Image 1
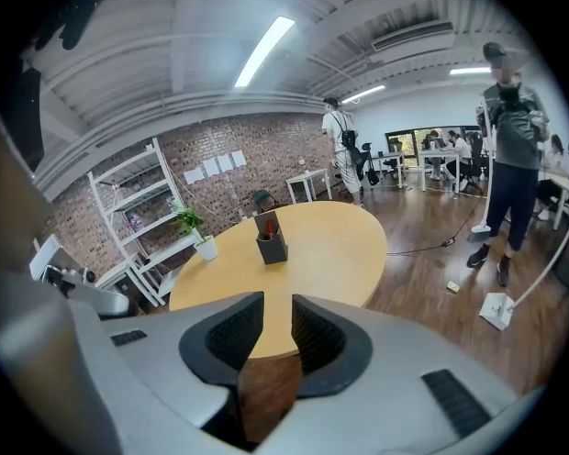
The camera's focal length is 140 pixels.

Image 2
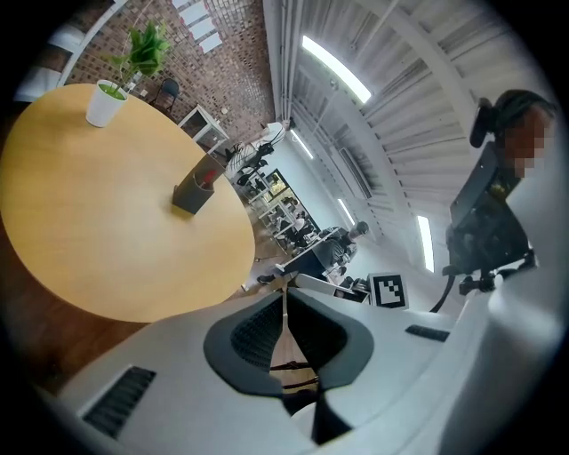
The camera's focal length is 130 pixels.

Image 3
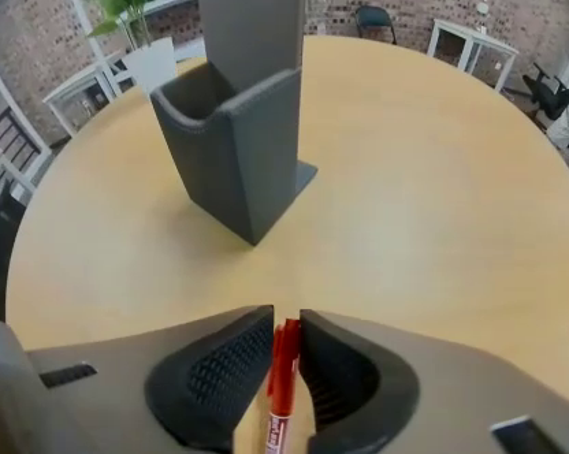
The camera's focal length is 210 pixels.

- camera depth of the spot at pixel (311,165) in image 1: 11.1 feet.
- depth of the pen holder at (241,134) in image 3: 0.3 feet.
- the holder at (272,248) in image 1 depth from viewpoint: 1.5 feet.
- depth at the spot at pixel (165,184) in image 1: 4.6 feet.
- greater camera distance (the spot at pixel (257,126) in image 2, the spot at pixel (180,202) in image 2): The spot at pixel (257,126) in image 2.
